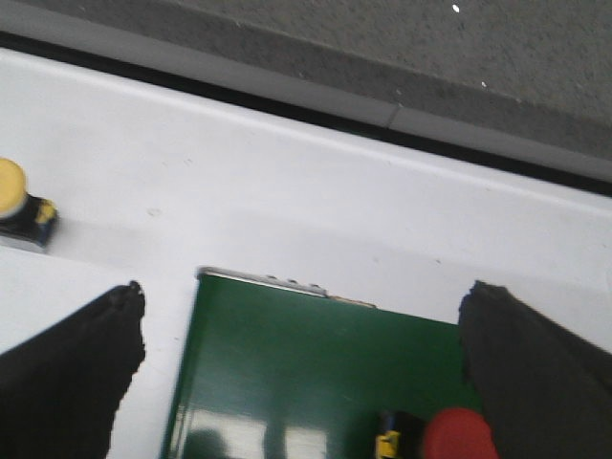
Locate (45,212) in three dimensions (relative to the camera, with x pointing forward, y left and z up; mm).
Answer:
(308, 169, -2)

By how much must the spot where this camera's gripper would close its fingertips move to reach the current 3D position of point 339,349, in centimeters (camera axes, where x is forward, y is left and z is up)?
(16.5, -2.0, -5.0)

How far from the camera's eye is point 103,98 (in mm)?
396

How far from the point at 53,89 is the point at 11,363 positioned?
377 millimetres

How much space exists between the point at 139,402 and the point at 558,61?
408mm

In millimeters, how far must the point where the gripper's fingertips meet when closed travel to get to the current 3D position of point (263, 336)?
165

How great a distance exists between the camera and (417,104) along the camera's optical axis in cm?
38.5

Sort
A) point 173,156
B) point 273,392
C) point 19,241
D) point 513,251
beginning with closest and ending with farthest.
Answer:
point 273,392
point 19,241
point 173,156
point 513,251

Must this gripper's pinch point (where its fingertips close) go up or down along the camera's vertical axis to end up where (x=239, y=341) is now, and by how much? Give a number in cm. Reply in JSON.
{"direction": "down", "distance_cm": 4.2}

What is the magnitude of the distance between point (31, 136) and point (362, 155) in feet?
0.889

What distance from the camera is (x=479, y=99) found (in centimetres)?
37.0

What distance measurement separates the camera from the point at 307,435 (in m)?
0.258

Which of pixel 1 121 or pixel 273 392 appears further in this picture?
pixel 1 121

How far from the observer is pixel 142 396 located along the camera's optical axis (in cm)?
30.7

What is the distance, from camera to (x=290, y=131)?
0.423m

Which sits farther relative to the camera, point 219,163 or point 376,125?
point 376,125

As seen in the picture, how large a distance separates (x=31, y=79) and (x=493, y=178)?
41.5 centimetres

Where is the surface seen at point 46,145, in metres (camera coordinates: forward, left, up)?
(0.366, 0.200, 0.049)

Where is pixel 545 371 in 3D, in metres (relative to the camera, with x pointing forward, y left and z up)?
(0.081, -0.041, -0.028)

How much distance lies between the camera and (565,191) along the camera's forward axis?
0.459 metres

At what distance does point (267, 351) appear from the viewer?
272 millimetres

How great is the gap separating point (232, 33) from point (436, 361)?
0.874ft

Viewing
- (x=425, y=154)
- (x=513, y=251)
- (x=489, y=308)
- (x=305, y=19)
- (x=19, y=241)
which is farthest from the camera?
(x=425, y=154)

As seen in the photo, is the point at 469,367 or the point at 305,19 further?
the point at 305,19

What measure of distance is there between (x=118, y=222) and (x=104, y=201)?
2.0 cm

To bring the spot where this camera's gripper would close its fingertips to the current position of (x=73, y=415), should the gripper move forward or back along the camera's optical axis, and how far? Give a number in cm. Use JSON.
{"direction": "back", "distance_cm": 3.7}

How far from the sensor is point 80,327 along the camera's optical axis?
8.6 cm
